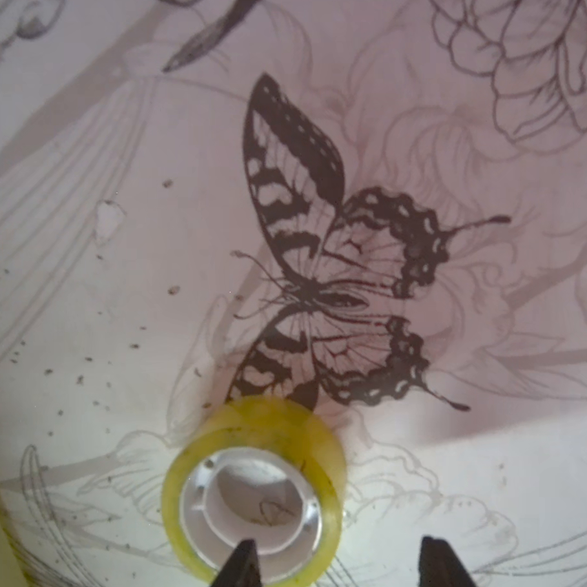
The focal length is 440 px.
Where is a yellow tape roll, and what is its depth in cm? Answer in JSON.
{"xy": [256, 478], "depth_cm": 12.4}
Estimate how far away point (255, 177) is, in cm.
10.5
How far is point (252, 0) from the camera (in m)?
0.10
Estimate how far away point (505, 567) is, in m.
0.12
